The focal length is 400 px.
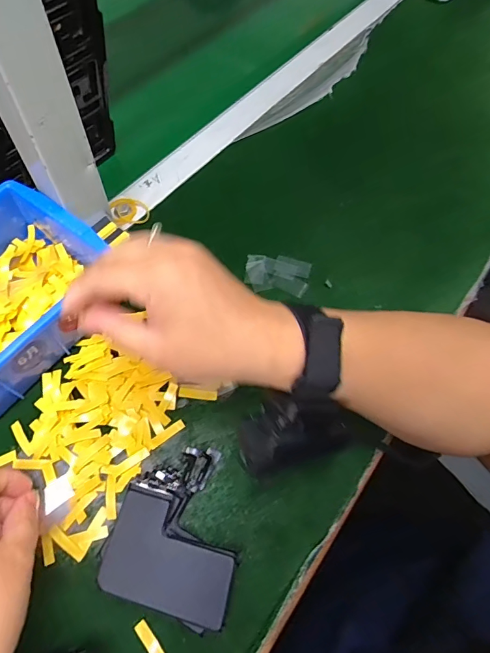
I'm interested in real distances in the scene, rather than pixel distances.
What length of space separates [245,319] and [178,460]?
136mm

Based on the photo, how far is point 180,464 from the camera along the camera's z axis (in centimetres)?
28.9

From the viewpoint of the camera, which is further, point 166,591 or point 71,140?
point 71,140

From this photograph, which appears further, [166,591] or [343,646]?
[343,646]

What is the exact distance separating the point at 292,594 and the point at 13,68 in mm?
357

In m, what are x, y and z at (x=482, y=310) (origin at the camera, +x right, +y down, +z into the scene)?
(0.663, -0.050, 1.190)

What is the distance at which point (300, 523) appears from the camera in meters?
0.278

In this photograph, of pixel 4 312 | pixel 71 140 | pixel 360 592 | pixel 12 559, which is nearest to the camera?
pixel 12 559

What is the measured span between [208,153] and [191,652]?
0.430 meters

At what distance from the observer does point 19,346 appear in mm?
261

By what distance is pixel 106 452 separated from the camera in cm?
29.0

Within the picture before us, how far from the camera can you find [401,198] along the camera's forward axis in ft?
1.241

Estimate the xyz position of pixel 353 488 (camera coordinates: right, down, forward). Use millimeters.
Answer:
(73, 111, 292)

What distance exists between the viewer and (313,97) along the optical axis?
48.6 centimetres

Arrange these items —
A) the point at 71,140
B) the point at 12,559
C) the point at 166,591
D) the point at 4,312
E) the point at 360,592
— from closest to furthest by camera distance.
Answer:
1. the point at 12,559
2. the point at 166,591
3. the point at 71,140
4. the point at 4,312
5. the point at 360,592

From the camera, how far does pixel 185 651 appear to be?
24.5cm

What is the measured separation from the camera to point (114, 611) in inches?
9.85

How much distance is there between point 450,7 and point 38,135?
25.45 inches

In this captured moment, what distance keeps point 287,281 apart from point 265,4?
0.687m

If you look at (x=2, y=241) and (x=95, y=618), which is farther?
(x=2, y=241)

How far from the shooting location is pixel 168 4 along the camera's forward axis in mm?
706

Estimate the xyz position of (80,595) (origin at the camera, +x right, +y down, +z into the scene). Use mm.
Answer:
(-103, 166, 252)

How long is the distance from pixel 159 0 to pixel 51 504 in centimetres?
84.1
